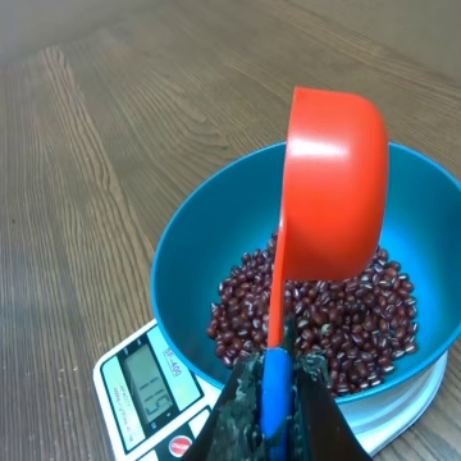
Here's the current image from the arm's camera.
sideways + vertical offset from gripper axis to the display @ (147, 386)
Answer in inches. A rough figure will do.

left 4, then down 5

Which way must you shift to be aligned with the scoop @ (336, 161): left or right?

right

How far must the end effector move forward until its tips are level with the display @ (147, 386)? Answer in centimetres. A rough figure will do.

13

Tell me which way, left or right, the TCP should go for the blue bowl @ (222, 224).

left

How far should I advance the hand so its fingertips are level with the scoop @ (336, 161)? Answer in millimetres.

35

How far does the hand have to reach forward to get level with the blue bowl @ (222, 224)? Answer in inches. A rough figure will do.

7

